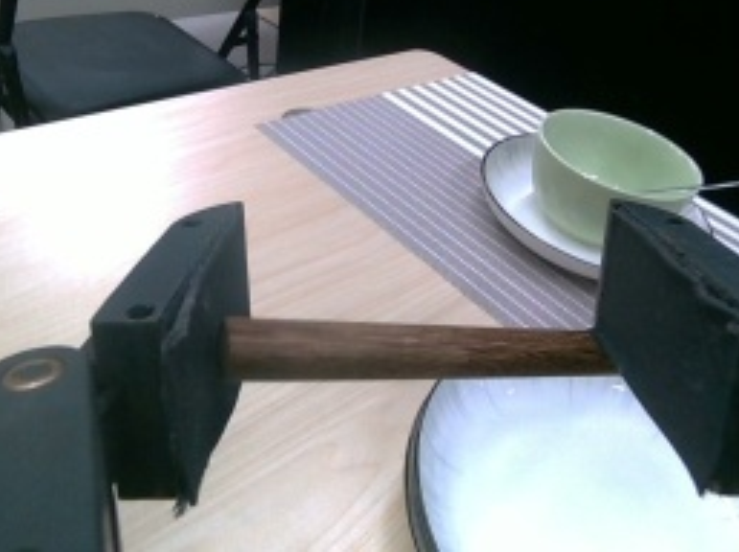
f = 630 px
- Quick question, how long is the chopstick near (404, 346)? Reply in plain English.
- End to end, the chopstick near (404, 346) spans about 5.8 cm.
